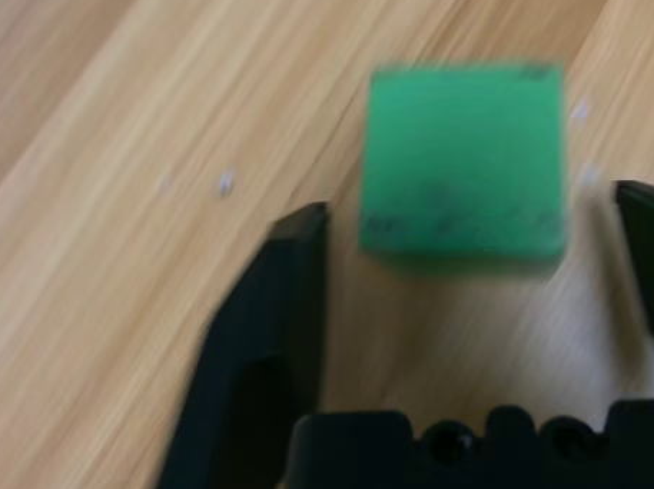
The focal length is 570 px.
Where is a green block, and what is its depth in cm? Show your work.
Location: (462, 172)
Edge pixels: (364, 160), (563, 160)
Size in the image = 563 - 364 = 199 px
True size ~ 4.1 cm
Distance = focal length * true size / size in the image = 570 * 4.1 / 199 = 11.7 cm
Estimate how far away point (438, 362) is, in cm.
14.0
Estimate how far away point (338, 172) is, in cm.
15.9
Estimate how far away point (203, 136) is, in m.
0.169
